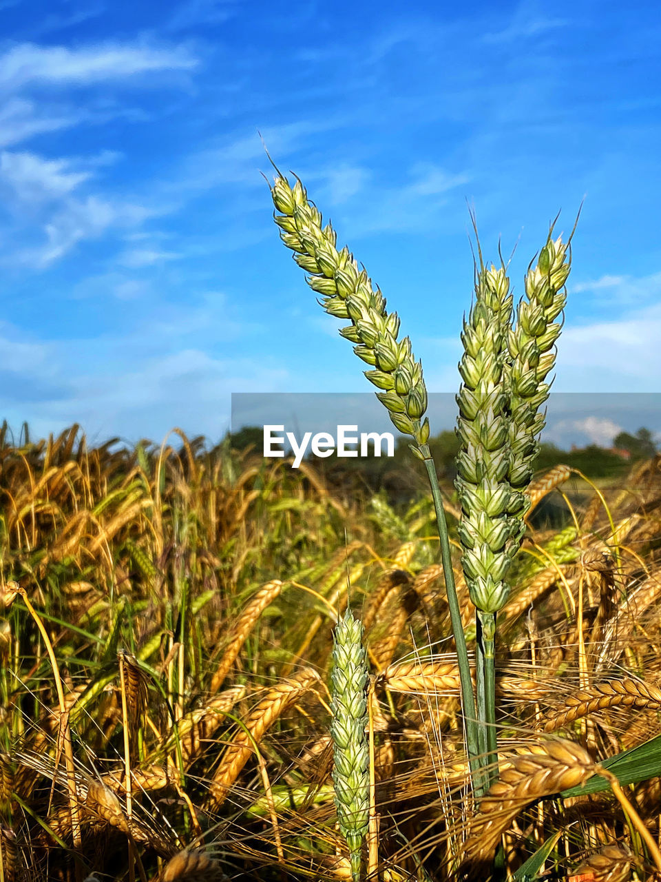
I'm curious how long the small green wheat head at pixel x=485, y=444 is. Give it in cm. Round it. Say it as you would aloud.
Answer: nine centimetres
